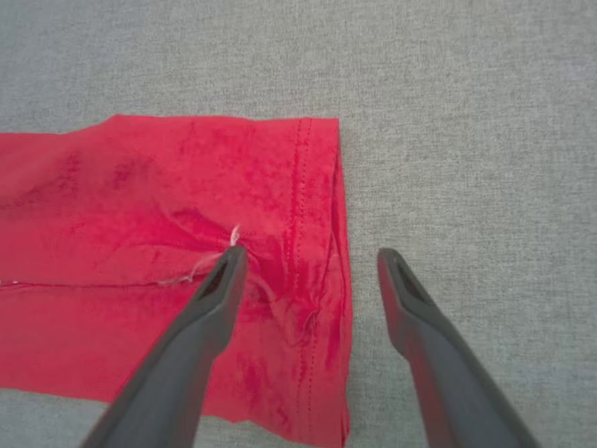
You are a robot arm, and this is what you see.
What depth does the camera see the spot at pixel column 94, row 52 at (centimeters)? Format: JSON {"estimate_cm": 20.3}
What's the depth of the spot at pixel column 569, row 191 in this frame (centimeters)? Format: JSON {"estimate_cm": 13.6}
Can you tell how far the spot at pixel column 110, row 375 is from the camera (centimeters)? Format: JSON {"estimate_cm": 16.4}
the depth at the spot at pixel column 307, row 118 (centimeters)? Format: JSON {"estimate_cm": 14.5}
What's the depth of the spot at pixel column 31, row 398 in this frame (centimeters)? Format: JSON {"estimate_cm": 18.0}
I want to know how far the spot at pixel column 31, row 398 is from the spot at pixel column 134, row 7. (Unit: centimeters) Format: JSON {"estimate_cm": 24.3}
